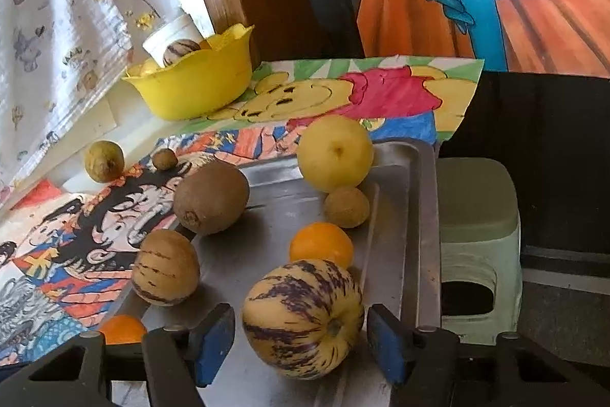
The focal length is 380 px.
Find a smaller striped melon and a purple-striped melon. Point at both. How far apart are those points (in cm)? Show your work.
Smaller striped melon: at (166, 274), depth ≈ 20.8 cm
Purple-striped melon: at (304, 320), depth ≈ 11.7 cm
Difference in the image plane ≈ 7.8 cm
Depth difference = 20.8 − 11.7 = 9.1 cm
Total distance = √(difference in the image plane² + depth difference²) = √(7.8² + 9.1²) = 12.0 cm
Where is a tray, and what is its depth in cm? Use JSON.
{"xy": [275, 236], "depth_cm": 25.9}
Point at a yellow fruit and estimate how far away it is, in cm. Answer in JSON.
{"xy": [334, 159], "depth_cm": 24.1}
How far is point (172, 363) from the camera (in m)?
0.075
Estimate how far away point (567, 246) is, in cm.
79.2
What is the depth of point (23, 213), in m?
0.439
